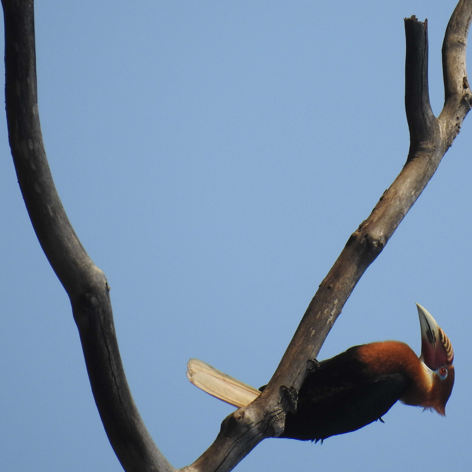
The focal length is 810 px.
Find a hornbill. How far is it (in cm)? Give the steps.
Position in the image: (353, 384)
Endpoints: (192, 382), (454, 369)
Span in pixels = √((454 - 192)² + (382 - 369)²) = 262 px
Actual span ≈ 62.0 cm
Distance from the camera = focal length × actual span / span in pixels = 810 × 62.0 / 262 = 191.7 cm
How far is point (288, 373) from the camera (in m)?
1.693
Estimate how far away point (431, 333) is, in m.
2.032
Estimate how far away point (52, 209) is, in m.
1.333
